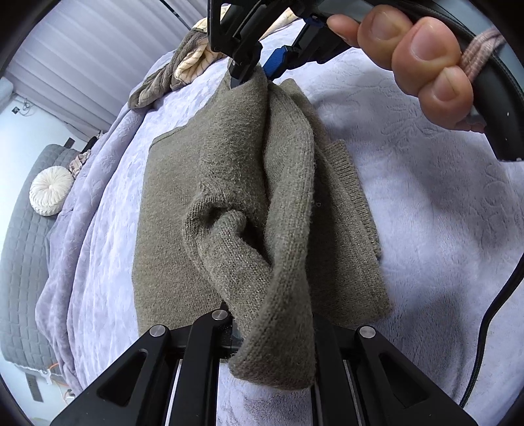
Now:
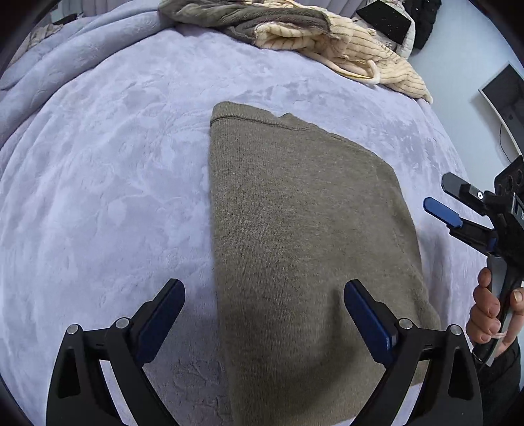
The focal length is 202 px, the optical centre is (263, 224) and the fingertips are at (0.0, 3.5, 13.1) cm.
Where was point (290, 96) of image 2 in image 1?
[197, 102]
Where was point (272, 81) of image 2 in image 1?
[189, 101]
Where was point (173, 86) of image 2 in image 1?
[145, 151]
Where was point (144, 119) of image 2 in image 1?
[136, 178]
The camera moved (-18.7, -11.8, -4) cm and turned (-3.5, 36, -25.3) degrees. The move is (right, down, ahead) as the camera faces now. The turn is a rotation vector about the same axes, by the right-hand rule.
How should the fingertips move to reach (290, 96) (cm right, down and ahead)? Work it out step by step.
In image 1: (197, 102)
Lens distortion: noticeable, but triangulation still works here
Corrected for the turn = (197, 102) rotated by (3.5, -36, 25.3) degrees = (100, -36)
Disparity in x = 100 - 290 = -190 px
Pixels from centre = 100 - 263 = -163 px
Depth = (focal length · move right - pixels from centre · move ahead) / disparity = (202 · (-18.7) - (-163) · (-4)) / (-190) = (-3777.4 - 652) / (-190) = -4429.4 / (-190) = 23.3 cm
Right of the camera ≈ 3.7 cm
Down from the camera ≈ -17.3 cm
From the fingertips = (right, down, depth) - fingertips = (3.7, -17.3, 23.3) - (0.0, 3.5, 13.1) = (3.7, -20.8, 10.2) cm
Between the fingers? no
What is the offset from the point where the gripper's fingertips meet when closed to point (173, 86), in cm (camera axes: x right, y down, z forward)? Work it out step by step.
In image 1: (145, 151)
Lens distortion: too large to triangulate
Depth ≈ 18.9 cm
Right of the camera ≈ -11.1 cm
Down from the camera ≈ -16.9 cm
From the fingertips = (right, down, depth) - fingertips = (-11.1, -16.9, 18.9) - (0.0, 3.5, 13.1) = (-11.1, -20.4, 5.8) cm
Between the fingers? no
